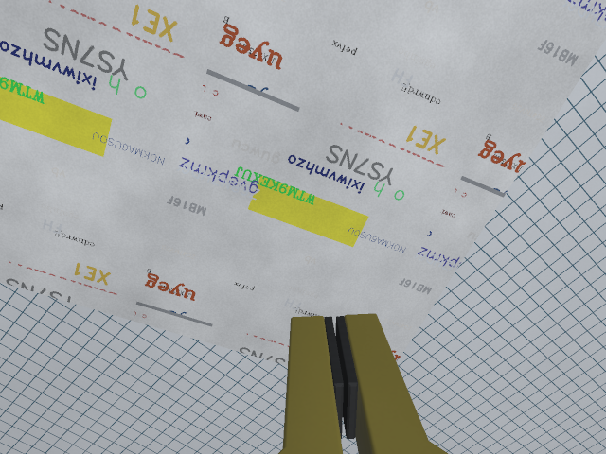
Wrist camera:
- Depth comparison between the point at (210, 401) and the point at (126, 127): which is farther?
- the point at (210, 401)
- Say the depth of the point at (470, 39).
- 0.158 m
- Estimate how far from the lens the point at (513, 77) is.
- 0.164 m
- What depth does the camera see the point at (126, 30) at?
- 0.153 m
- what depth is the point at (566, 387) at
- 0.235 m
